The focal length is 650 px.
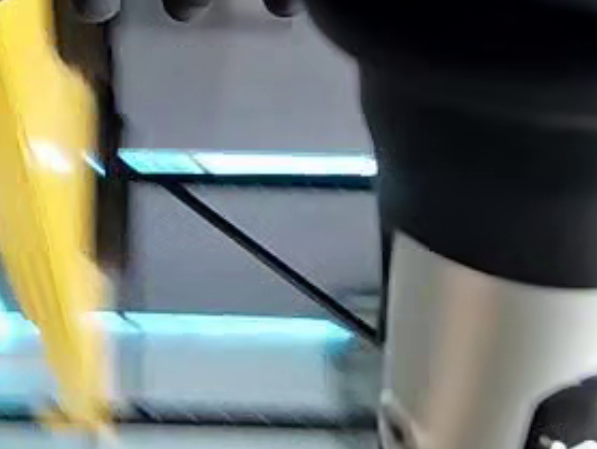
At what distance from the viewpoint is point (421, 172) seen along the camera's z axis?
0.082 metres

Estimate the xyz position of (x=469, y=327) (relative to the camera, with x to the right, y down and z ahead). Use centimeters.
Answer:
(2.6, 1.6, 11.0)

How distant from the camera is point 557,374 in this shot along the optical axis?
0.116m

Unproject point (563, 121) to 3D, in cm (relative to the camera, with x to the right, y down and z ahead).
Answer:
(2.4, -1.0, 6.6)

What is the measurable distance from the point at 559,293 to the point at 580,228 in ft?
0.043

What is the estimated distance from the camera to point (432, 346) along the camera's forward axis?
4.80 inches

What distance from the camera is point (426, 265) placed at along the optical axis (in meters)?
0.102

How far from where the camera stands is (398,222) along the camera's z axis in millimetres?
92

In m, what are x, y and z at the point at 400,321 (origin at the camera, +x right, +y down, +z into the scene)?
(0.017, 0.017, 0.124)

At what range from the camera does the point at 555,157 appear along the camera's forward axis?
72 millimetres

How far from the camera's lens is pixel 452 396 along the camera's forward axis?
0.131m

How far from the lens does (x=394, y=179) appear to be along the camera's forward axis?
0.284ft

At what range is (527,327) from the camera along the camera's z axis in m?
0.103
